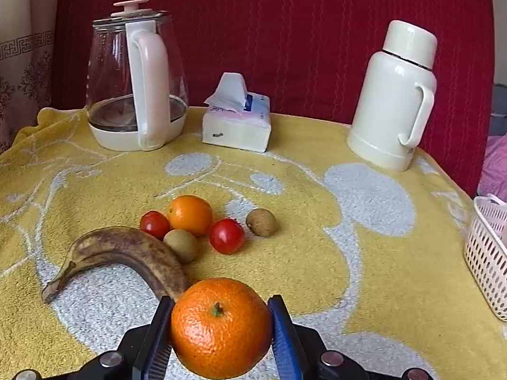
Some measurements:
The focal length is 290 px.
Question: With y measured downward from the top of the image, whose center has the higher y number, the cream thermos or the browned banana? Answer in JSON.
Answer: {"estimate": "the browned banana"}

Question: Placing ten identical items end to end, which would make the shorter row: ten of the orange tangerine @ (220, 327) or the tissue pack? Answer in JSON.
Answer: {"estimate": "the orange tangerine"}

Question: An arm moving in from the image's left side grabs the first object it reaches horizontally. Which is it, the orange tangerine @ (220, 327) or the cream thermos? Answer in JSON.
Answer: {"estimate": "the orange tangerine"}

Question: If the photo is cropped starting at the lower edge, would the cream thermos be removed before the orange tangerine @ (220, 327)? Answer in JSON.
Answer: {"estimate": "no"}

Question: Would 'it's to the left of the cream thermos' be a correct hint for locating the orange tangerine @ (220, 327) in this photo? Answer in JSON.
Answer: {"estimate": "yes"}

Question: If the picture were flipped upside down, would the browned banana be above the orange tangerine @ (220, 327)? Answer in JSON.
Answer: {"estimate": "no"}

